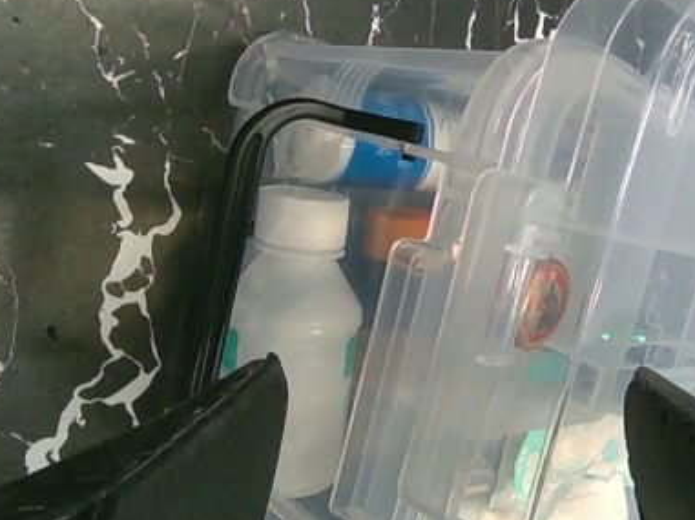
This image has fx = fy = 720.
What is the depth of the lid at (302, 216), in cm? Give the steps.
True size: about 2.0 cm
Edge pixels: (298, 250), (306, 188)
Apparent size = sqrt((306 - 298)^2 + (250 - 188)^2) = 63 px
Distance from the camera = focal length * true size / apparent size = 720 * 2.0 / 63 = 22.9 cm
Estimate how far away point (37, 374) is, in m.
0.213
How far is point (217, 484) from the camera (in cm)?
10.7
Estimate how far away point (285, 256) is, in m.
0.218
